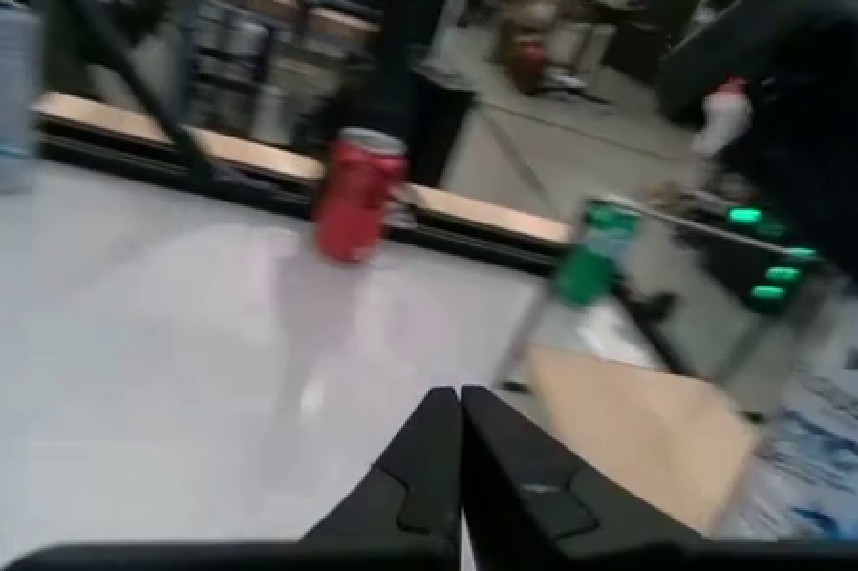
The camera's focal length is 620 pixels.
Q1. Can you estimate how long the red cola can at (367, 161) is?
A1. 12.9 cm

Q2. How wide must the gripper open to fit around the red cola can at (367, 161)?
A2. 6.4 cm

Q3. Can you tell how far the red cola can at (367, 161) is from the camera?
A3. 57.3 cm

